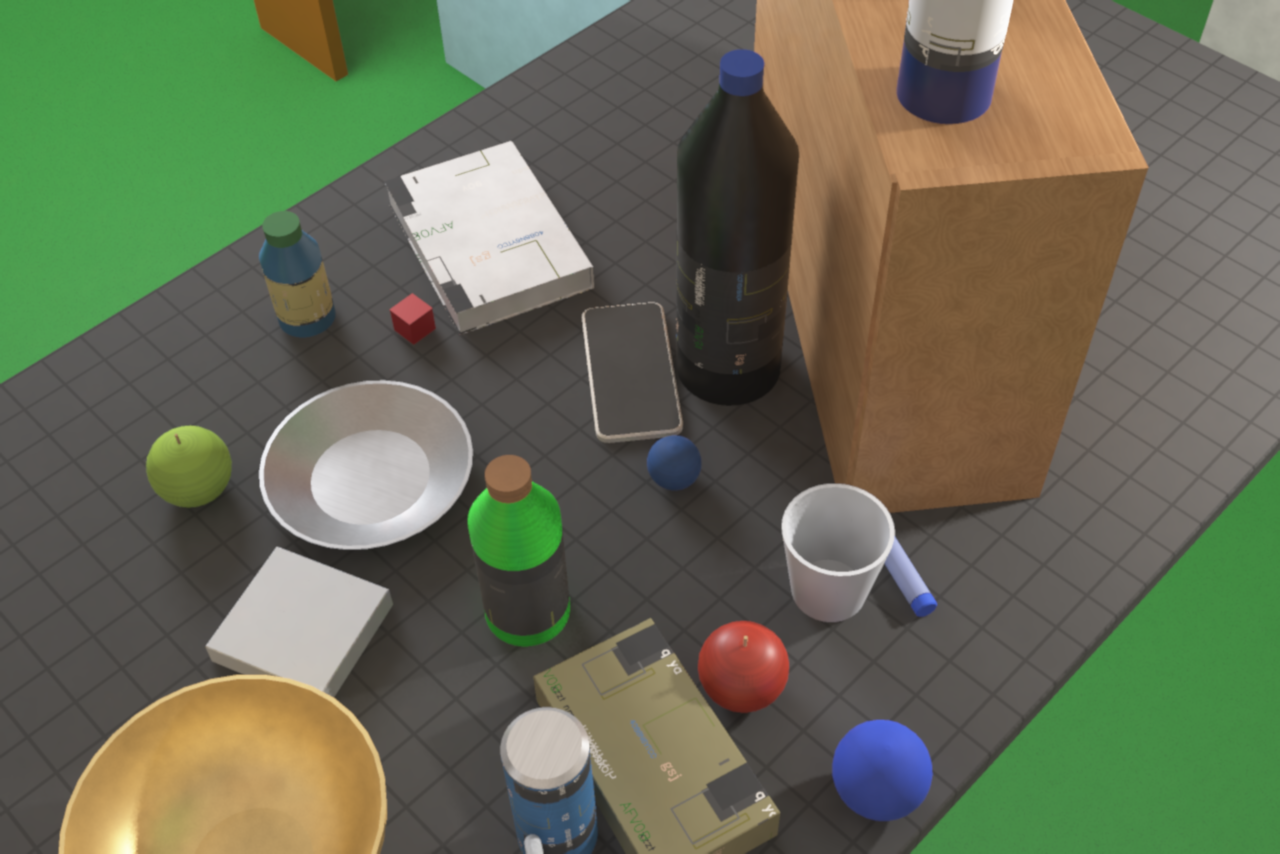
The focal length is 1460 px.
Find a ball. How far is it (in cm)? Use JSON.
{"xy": [674, 463], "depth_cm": 112.2}
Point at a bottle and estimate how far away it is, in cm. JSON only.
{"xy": [295, 277], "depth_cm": 120.8}
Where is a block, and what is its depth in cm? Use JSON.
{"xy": [413, 319], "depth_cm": 123.9}
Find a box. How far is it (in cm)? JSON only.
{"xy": [658, 750], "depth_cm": 97.4}
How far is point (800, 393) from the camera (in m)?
1.214
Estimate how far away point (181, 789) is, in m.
0.980
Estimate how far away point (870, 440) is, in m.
1.062
